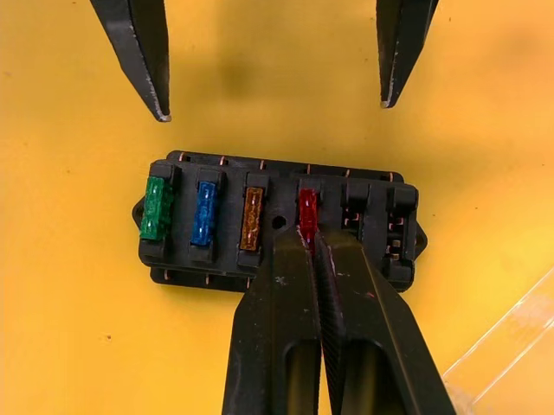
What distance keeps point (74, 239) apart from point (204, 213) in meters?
0.065

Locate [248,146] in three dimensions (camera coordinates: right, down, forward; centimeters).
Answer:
(-1.2, -2.4, 14.2)

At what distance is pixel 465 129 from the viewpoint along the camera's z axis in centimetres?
14.1

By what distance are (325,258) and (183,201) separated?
6.4cm

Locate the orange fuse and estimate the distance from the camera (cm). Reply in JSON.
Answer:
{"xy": [252, 218], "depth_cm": 11.5}

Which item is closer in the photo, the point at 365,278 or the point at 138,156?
the point at 365,278

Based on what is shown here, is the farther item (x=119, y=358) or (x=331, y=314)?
(x=119, y=358)

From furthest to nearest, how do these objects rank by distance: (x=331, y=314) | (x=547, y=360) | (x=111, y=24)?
(x=547, y=360) > (x=111, y=24) > (x=331, y=314)

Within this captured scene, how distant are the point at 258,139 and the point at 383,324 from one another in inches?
3.94

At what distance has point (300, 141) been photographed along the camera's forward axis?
0.142 metres

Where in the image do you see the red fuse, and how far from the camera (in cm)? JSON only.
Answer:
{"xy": [306, 209], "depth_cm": 11.1}

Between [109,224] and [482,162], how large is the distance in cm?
15.8

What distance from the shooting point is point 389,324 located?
6.1 cm

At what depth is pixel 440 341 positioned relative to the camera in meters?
0.129

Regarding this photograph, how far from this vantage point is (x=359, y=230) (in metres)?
0.116

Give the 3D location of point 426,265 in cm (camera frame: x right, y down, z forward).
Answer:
(6.0, 2.5, 13.4)

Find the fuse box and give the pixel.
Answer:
(277, 226)

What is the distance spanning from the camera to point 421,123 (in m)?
0.141

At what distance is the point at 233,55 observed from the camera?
14.8 centimetres

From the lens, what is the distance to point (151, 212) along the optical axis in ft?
0.368
